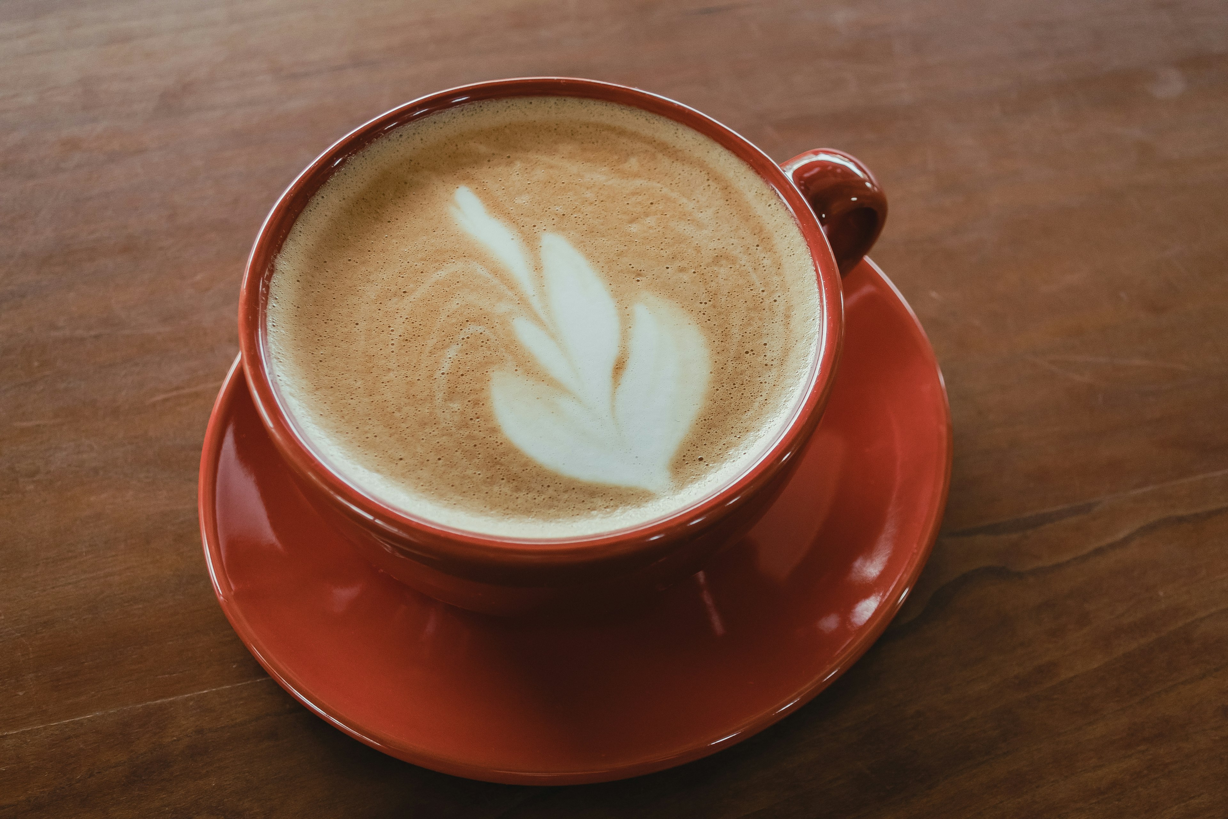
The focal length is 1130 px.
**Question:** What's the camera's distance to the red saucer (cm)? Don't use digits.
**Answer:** Twenty-two centimetres

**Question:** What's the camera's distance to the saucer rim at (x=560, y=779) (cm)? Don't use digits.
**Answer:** Twenty-one centimetres

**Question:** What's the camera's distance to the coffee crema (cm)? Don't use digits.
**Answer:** Twenty-three centimetres

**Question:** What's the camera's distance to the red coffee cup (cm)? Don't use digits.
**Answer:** Nineteen centimetres

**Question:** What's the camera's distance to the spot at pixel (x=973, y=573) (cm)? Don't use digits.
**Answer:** Twenty-five centimetres

